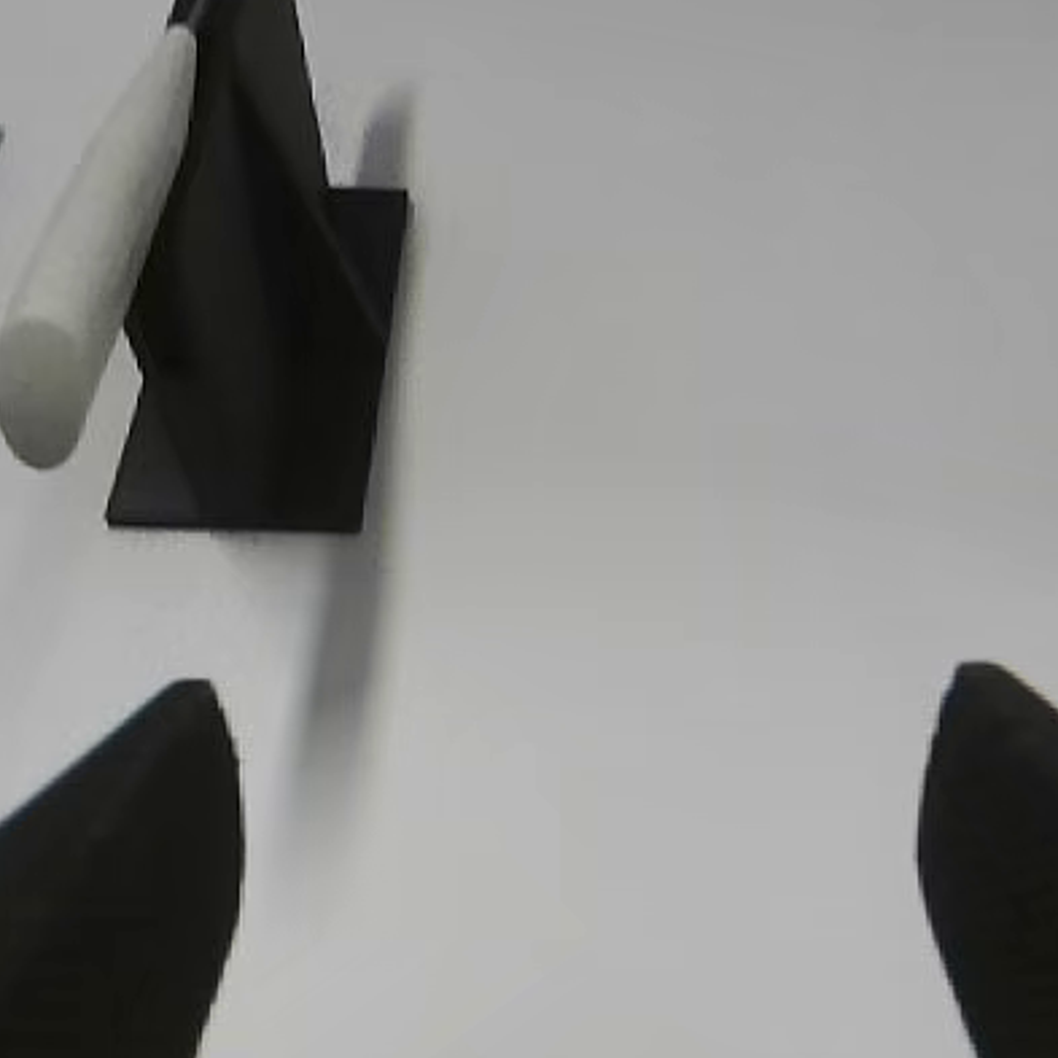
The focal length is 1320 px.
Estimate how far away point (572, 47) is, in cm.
55.3
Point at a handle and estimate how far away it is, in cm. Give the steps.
Location: (79, 281)
Opposite edges: (48, 224), (144, 260)
Size in pixels = √((144 − 48)² + (260 − 224)²) = 103 px
Actual size ≈ 2.1 cm
Distance = focal length × actual size / size in pixels = 1320 × 2.1 / 103 = 26.9 cm
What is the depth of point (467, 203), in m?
0.501
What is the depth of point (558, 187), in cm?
50.6
